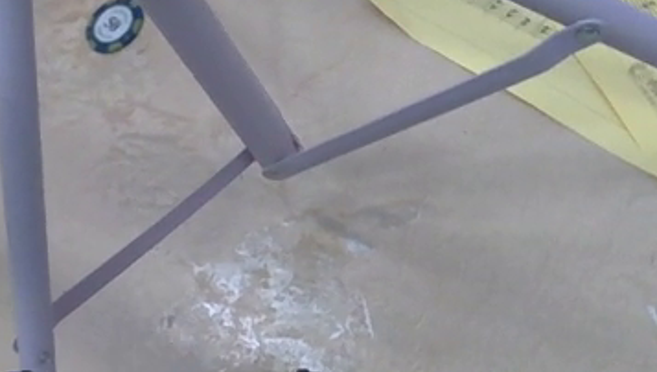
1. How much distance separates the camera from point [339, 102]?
430 millimeters
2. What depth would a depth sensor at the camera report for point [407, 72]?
427 millimeters
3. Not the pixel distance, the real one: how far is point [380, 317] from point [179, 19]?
168 millimeters
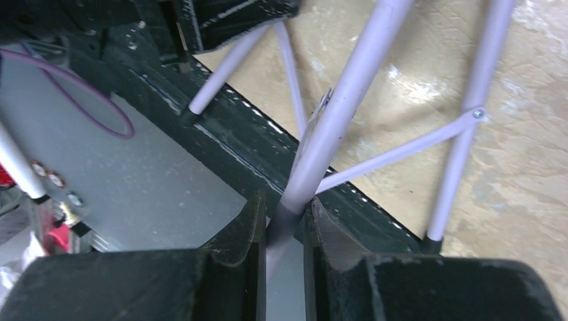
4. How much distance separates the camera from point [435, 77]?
212 millimeters
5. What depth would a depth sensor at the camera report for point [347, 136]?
267 millimeters
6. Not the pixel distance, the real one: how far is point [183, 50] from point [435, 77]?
175 millimeters
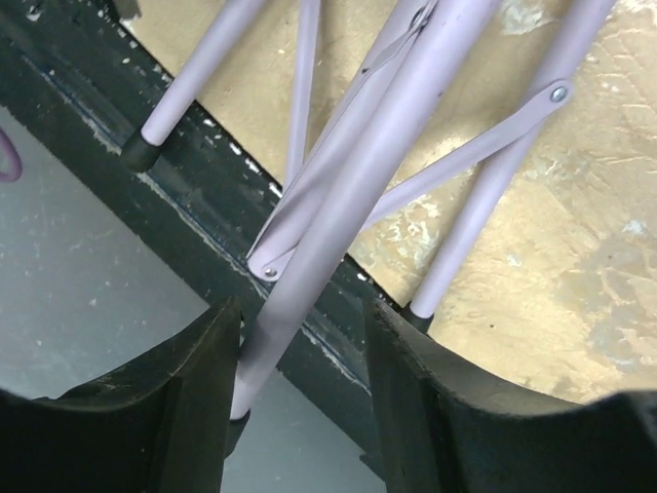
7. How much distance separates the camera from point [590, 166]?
203 millimeters
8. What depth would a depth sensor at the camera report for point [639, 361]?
244 millimeters
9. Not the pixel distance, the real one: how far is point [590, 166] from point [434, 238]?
79 millimeters
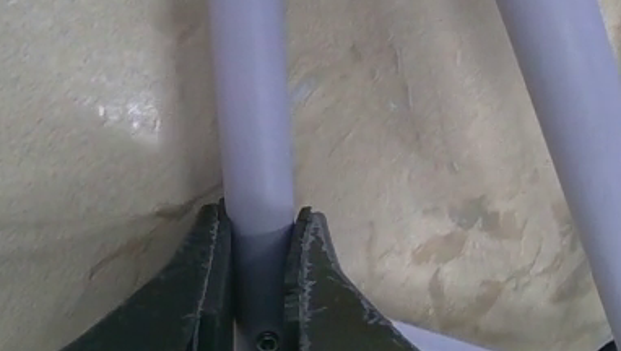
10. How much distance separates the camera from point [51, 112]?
129 millimeters
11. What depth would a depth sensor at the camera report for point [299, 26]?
152 millimeters
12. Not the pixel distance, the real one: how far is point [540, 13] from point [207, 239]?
77 millimeters
